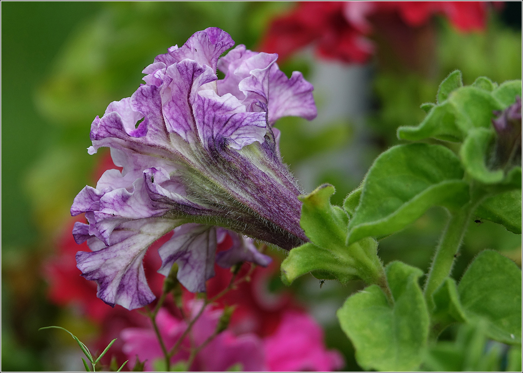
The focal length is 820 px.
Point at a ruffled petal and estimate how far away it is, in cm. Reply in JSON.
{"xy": [124, 263], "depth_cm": 21.6}
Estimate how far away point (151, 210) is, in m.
0.21
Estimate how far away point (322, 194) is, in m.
0.20
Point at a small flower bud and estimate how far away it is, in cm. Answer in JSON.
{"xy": [171, 280], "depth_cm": 24.4}
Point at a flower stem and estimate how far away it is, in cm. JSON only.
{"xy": [450, 246], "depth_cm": 20.4}
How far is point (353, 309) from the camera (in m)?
0.19
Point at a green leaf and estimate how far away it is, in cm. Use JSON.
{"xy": [407, 189], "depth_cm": 19.4}
